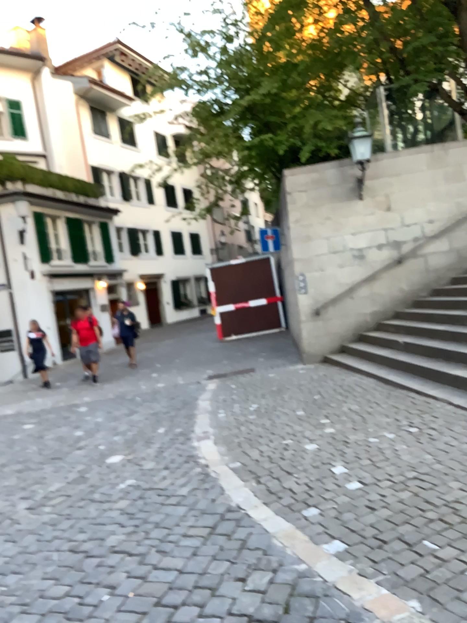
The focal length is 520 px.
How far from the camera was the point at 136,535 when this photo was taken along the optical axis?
3307 millimetres

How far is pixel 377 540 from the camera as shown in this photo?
2.79 meters

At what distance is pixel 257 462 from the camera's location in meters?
4.38

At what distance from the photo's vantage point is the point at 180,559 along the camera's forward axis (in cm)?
291

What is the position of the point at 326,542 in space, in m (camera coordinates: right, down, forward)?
(0.51, 1.30, 2.86)

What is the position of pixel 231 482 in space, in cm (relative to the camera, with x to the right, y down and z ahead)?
(-1, 137, 405)

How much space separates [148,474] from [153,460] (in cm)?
39

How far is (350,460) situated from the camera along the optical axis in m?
4.03

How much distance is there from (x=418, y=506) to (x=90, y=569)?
193 centimetres

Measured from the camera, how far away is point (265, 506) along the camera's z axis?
3482 mm

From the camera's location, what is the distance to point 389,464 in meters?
3.81

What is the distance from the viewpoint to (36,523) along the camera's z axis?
374cm

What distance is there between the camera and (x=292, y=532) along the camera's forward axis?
3039 mm

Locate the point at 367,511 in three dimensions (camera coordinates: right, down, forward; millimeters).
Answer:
(810, 1239, 3148)
